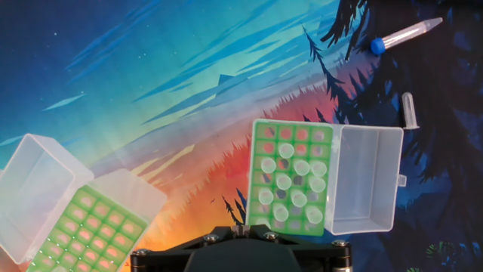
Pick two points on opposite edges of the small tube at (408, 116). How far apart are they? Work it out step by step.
Physical span: about 5.3 cm
Edge pixels: (404, 92), (411, 129)
Span in the image = sqrt((411 - 404)^2 + (129 - 92)^2) = 38 px
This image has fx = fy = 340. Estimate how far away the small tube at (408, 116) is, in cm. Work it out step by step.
Depth = focal length * physical span / span in the image = 340 * 5.3 / 38 = 47.4 cm
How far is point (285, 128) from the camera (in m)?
0.367
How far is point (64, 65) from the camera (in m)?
0.487
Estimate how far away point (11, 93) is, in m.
0.489
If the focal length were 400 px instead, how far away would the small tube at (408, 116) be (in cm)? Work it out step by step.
Depth = focal length * physical span / span in the image = 400 * 5.3 / 38 = 55.8 cm
